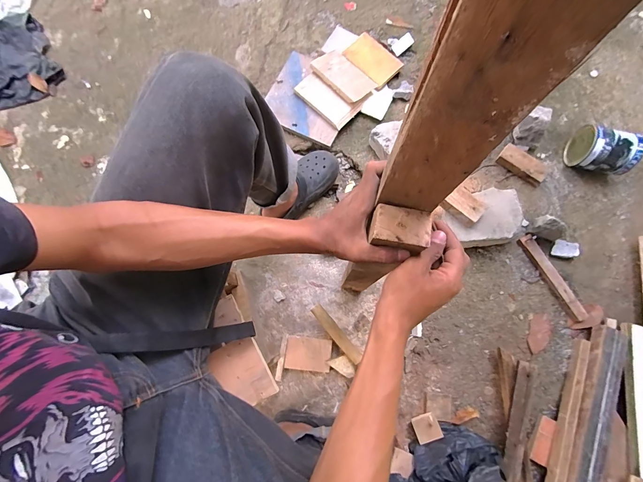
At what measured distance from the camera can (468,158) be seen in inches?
8.54

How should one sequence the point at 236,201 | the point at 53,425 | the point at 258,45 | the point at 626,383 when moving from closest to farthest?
1. the point at 53,425
2. the point at 236,201
3. the point at 626,383
4. the point at 258,45

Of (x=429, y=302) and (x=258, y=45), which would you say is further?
(x=258, y=45)

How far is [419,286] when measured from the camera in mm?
311

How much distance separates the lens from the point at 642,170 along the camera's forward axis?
0.854 meters

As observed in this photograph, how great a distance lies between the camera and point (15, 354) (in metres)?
0.235

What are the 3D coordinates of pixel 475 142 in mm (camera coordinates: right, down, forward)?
(102, -65, 198)

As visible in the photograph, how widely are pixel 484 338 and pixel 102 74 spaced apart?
55.12 inches

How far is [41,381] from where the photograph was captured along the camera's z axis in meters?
0.250

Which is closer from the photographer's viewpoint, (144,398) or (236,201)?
(144,398)

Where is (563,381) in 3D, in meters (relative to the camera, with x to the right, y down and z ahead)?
(0.584, 0.337, 0.725)

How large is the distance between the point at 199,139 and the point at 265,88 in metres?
0.742

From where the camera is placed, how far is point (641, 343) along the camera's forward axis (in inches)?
28.18

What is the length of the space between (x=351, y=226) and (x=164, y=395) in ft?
1.020

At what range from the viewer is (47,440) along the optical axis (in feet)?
0.822

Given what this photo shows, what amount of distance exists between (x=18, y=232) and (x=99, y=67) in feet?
3.467

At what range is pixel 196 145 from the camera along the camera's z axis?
0.346 metres

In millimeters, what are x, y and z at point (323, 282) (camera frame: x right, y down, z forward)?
(5, 109, 805)

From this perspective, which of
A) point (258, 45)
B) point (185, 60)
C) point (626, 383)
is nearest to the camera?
point (185, 60)

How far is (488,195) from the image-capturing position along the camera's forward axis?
2.569ft

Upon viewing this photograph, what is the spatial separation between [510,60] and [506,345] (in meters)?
0.795

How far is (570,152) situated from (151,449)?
44.51 inches

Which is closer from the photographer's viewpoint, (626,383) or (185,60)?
(185,60)
